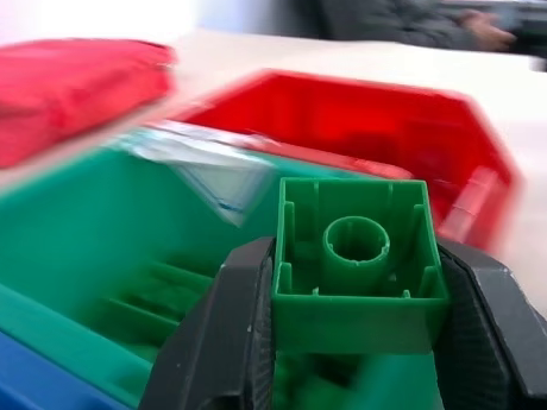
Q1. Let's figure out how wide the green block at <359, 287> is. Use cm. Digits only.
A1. 3.0

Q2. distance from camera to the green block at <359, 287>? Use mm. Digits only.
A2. 96

